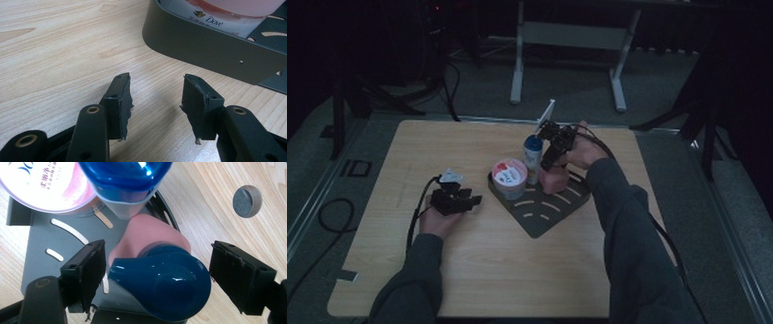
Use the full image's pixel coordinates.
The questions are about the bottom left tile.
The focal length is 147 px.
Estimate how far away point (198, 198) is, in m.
0.216
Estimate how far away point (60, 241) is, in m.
0.198
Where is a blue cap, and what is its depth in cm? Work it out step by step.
Pixel: (162, 287)
Edges: (129, 292), (210, 281)
Apparent size = √((210 - 129)² + (292 - 281)²) = 82 px
Physical size ≈ 4.3 cm
Depth = focal length × physical size / apparent size = 147 × 4.3 / 82 = 7.7 cm
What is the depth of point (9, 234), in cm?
19.0
